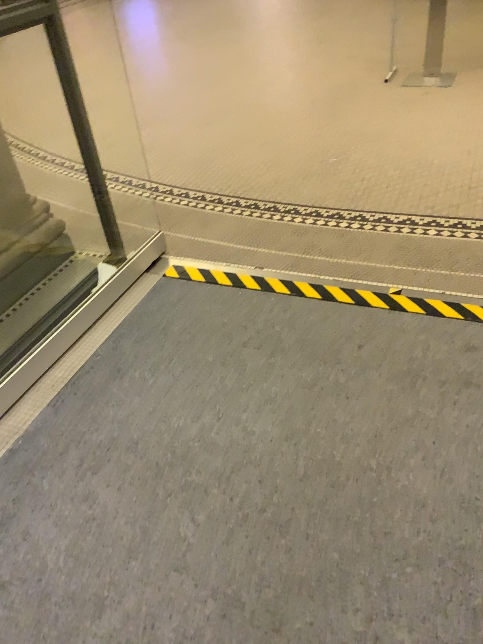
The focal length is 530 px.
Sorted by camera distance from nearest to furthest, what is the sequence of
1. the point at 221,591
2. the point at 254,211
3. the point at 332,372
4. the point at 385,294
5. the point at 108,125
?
the point at 221,591 < the point at 332,372 < the point at 385,294 < the point at 254,211 < the point at 108,125

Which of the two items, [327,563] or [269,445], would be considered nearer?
[327,563]

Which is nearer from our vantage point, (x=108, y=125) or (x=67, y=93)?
(x=67, y=93)

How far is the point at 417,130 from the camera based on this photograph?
149 inches

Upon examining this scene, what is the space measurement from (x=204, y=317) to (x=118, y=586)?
1163 mm

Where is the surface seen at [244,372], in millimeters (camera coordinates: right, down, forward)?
(14, 216, 2006)

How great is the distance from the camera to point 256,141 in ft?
13.1

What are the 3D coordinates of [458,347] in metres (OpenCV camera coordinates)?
(0.81, 0.12, 1.97)

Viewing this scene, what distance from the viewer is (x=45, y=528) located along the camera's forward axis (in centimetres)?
156

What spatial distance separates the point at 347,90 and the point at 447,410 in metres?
3.88

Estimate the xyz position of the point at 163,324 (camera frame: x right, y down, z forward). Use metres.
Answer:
(-0.33, 0.04, 2.30)

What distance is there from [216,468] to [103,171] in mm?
2825

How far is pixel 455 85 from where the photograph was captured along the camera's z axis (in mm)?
4621

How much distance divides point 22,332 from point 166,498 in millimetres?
1203

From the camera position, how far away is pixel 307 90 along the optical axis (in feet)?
16.3

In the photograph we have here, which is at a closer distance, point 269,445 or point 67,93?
point 269,445

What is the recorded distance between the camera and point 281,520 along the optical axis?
59.0 inches

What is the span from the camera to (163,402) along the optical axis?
1.92 meters

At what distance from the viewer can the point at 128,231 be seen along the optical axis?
3.00 meters

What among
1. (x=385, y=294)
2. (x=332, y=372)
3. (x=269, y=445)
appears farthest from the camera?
(x=385, y=294)

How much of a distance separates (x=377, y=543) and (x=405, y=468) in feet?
0.87

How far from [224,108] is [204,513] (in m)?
4.09

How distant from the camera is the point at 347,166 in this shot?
342cm
